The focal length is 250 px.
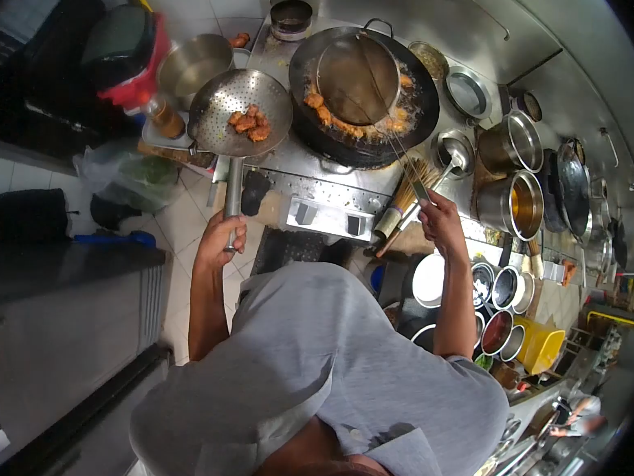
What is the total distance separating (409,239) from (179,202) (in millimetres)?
1259

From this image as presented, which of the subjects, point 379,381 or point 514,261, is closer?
point 379,381

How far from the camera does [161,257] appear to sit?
1.205 m

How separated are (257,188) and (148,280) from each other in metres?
0.817

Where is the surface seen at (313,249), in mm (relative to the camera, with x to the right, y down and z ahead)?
(-20, 63, 1396)

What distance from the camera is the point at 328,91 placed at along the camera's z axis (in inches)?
23.98

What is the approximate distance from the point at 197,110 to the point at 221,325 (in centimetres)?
49.7

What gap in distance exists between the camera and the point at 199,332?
16.11 inches

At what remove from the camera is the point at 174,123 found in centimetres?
65.8

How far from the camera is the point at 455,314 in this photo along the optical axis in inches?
15.61

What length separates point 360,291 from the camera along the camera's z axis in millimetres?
410

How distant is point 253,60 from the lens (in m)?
0.696

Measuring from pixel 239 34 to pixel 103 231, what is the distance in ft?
4.643

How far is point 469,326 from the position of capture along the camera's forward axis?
394mm

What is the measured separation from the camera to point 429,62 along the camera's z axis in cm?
69.9

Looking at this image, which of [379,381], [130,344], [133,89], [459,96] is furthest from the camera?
[130,344]

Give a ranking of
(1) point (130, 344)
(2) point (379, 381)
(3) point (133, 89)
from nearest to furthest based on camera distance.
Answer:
(2) point (379, 381), (3) point (133, 89), (1) point (130, 344)

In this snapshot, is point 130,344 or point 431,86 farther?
point 130,344

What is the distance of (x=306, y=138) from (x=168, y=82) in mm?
532

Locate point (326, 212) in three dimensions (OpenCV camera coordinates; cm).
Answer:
(2.9, -7.2, 72.4)

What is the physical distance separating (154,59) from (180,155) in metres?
0.441

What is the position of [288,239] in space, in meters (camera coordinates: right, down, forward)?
(-0.158, 0.007, 1.382)

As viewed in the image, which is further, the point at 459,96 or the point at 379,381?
the point at 459,96
